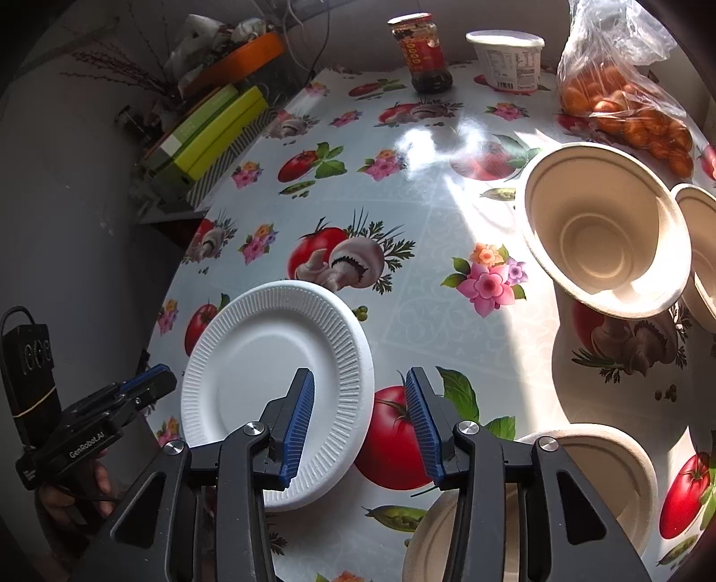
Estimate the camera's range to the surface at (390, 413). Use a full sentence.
The camera's distance to the surface at (390, 413) comes out to 0.165 m.

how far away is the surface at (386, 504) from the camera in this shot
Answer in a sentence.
The surface at (386, 504) appears at a camera distance of 0.138 m.

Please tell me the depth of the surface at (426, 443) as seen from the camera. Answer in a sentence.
Relative to the camera, the surface at (426, 443) sits at a depth of 0.080 m.

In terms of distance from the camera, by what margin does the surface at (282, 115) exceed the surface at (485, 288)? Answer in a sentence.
The surface at (282, 115) sits deeper in the scene than the surface at (485, 288), by 0.237 m.

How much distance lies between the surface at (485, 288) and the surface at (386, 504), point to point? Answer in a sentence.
The actual distance between the surface at (485, 288) and the surface at (386, 504) is close to 0.157 m.

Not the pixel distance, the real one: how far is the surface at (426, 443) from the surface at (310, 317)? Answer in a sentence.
The vector from the surface at (426, 443) to the surface at (310, 317) has a length of 0.139 m.

